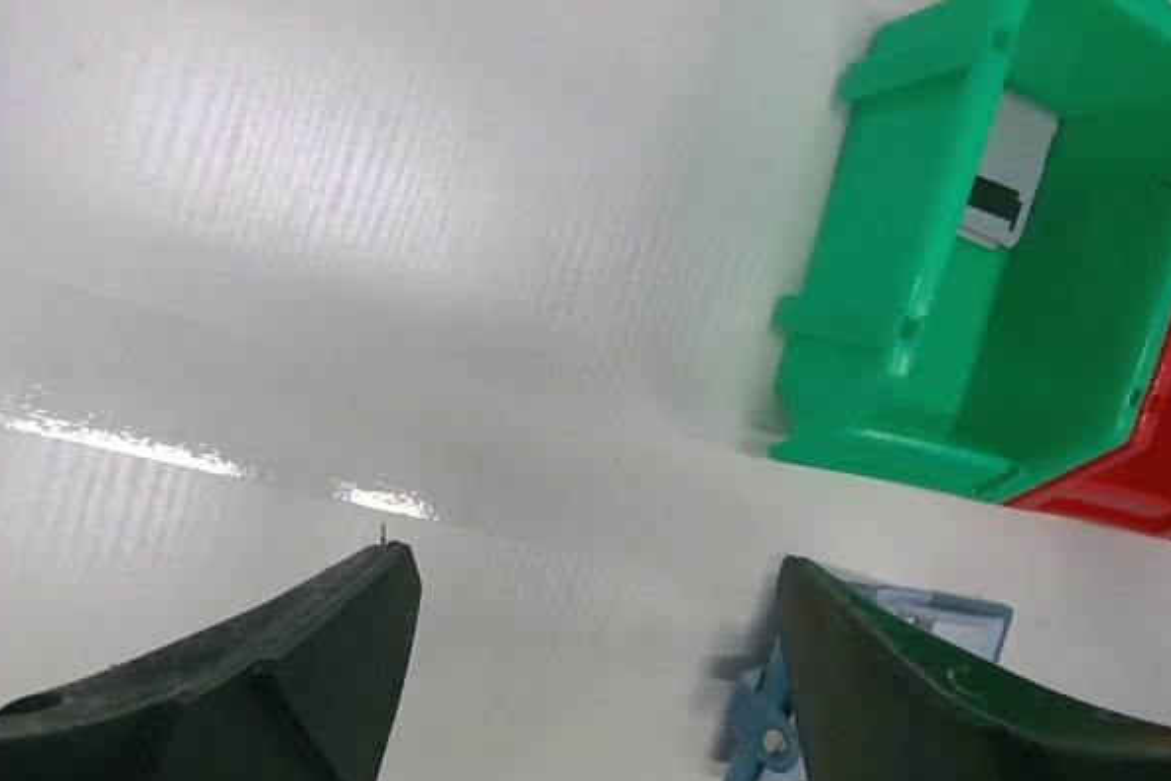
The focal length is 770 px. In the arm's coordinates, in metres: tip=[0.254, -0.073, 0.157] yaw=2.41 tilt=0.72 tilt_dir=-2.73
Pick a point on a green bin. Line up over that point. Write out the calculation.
Green bin: at (957, 365)
Spot straight below the gripper: (474, 433)
Offset right in the image ≈ 0.218 m
Offset up in the image ≈ 0.019 m
Image right, in the arm's axes = (cos(yaw), sin(yaw)) = (cos(2.41), sin(2.41)) = (-0.744, 0.668)
Image up, in the arm's axes = (-sin(yaw), cos(yaw)) = (-0.668, -0.744)
Move = offset right * image right + offset up * image up = 0.218 * (-0.744, 0.668) + 0.019 * (-0.668, -0.744) = (-0.175, 0.131) m
Target = tip + move = (0.254, -0.073) + (-0.175, 0.131) = (0.079, 0.058) m
Distance to move = sqrt((-0.175)^2 + 0.131^2) = 0.219 m
Lined up already (within 0.02 m)? 0.219 >= 0.02, so no
